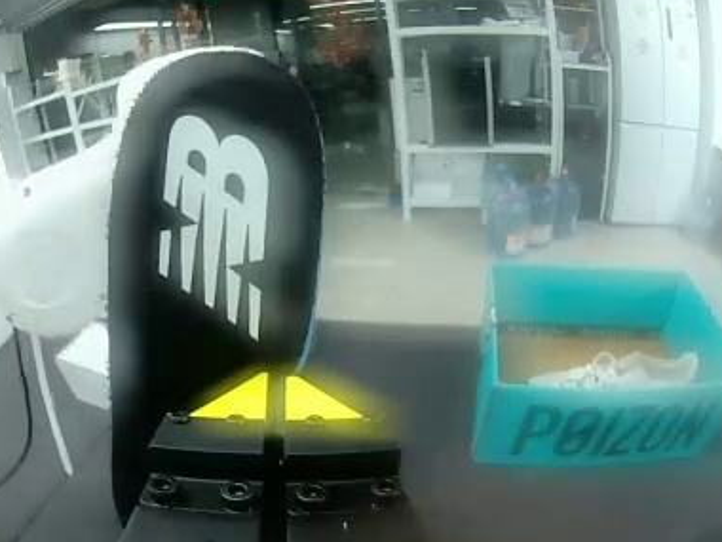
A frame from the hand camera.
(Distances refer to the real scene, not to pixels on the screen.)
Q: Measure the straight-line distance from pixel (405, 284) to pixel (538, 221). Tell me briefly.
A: About 0.98 meters apart.
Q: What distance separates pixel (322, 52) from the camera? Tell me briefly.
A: It's about 3.01 meters away.
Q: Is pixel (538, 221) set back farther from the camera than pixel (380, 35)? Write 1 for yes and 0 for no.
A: 0
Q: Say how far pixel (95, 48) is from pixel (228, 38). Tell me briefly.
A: That's roughly 1.76 meters.
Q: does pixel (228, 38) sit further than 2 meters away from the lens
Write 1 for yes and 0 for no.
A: 1
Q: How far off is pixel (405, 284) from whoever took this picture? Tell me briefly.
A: I'd say 2.32 meters.
